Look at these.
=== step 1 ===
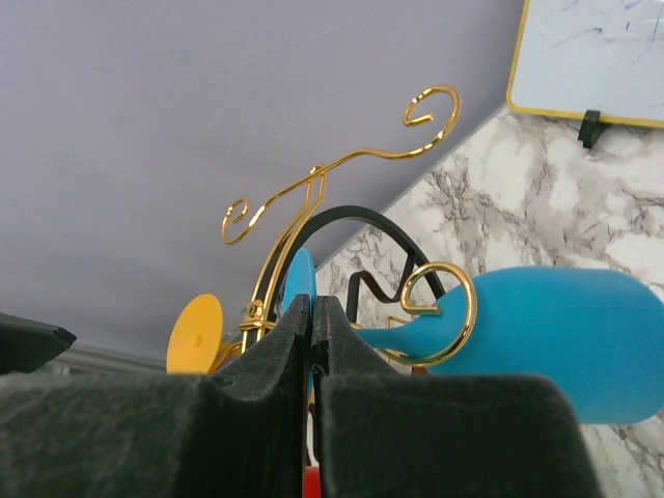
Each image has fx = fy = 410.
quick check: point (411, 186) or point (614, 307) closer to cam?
point (614, 307)

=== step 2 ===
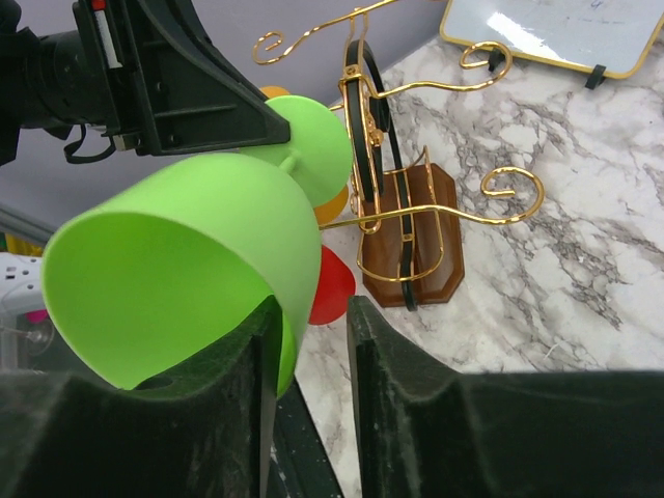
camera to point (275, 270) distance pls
12.0cm

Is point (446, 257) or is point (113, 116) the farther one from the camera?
point (446, 257)

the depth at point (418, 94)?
68.5cm

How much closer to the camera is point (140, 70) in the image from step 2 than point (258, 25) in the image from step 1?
20.7cm

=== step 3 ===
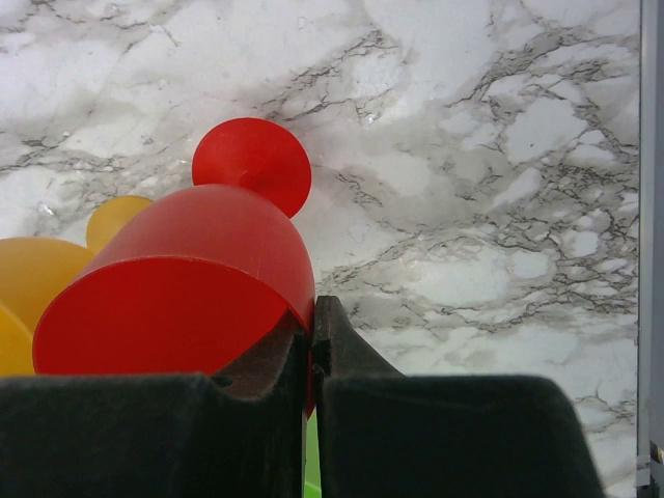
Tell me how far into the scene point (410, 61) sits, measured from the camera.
27.6cm

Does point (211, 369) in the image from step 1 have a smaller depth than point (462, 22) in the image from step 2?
yes

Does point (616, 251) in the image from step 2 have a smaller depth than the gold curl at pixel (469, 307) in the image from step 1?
no

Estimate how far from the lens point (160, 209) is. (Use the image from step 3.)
13.5cm

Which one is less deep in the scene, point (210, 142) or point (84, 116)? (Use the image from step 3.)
point (210, 142)

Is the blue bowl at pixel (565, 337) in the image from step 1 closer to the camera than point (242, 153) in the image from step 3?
yes

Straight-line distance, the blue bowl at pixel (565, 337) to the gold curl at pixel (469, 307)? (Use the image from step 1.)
4.2cm

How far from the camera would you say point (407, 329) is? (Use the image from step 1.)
18.9cm

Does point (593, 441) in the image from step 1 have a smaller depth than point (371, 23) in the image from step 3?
no

